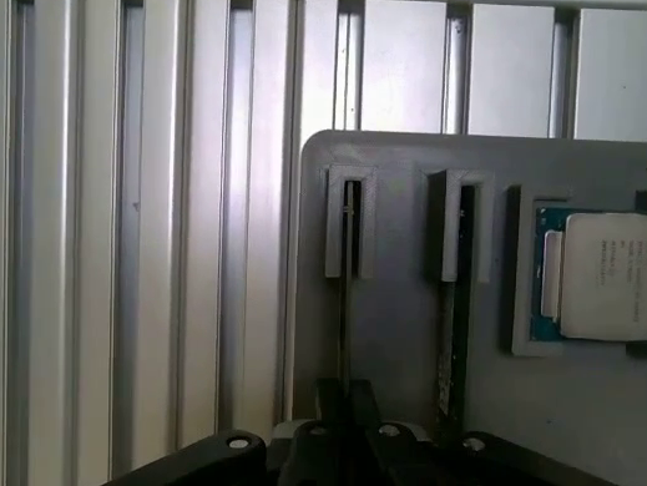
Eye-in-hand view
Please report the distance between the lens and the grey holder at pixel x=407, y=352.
18 centimetres

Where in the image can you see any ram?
x=347, y=300

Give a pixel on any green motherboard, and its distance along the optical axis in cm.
green motherboard not found

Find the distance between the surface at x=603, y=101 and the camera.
18 centimetres

